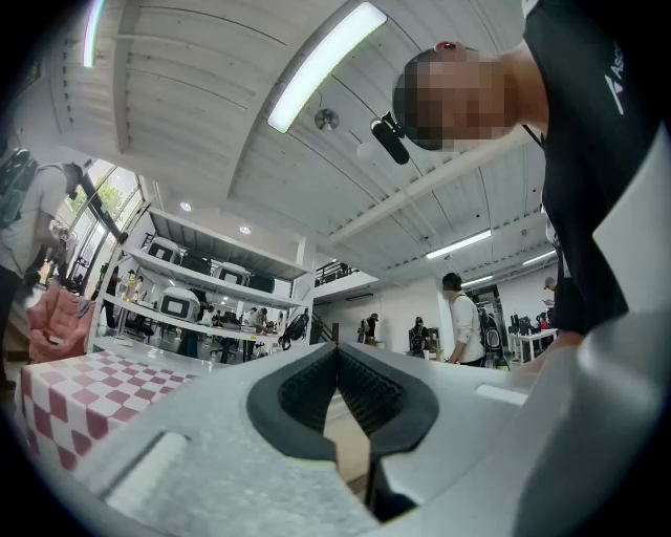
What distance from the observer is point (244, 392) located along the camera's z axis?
47 millimetres

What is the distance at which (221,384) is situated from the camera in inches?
1.95
